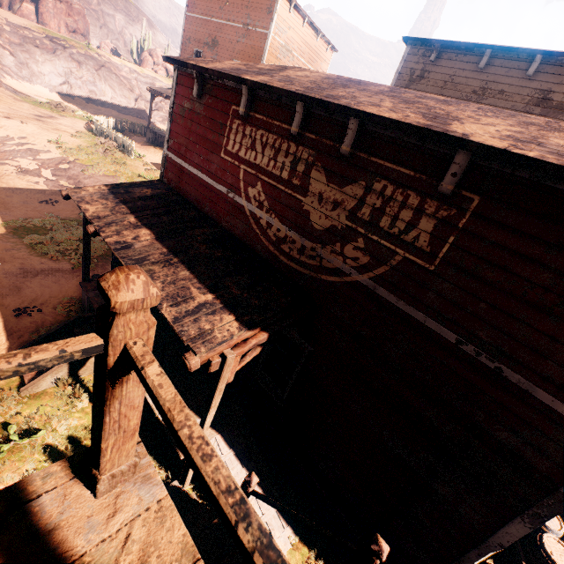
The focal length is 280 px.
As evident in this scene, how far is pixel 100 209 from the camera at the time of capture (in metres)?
6.25

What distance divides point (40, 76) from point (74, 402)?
37.4m

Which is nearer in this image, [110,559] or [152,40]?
[110,559]

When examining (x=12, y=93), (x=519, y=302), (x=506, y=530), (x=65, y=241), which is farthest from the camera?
(x=12, y=93)

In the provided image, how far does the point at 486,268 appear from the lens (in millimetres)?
3379

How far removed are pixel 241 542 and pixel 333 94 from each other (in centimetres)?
539

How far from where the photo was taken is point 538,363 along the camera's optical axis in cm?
317

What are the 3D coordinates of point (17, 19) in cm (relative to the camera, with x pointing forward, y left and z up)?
(2939, 2760, 2732)

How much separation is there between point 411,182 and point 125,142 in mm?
20321

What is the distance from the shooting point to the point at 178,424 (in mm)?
774

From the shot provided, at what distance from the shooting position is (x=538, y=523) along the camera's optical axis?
11.0ft

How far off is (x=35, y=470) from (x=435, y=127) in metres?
8.38

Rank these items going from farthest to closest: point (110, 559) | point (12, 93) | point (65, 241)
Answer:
point (12, 93)
point (65, 241)
point (110, 559)

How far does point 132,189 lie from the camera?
24.1 ft

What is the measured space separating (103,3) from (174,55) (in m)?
14.8

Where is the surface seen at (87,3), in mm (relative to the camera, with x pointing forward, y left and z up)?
(50000, 34453, 49453)

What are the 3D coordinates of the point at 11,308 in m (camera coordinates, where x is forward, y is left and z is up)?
(7.79, 7.48, -0.74)

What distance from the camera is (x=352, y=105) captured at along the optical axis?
403 centimetres

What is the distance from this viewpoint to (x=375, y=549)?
263 centimetres

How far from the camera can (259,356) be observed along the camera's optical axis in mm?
6348

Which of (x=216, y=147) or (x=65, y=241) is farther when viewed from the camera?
(x=65, y=241)

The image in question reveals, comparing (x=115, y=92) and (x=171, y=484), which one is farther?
(x=115, y=92)

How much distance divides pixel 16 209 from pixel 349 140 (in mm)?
14734
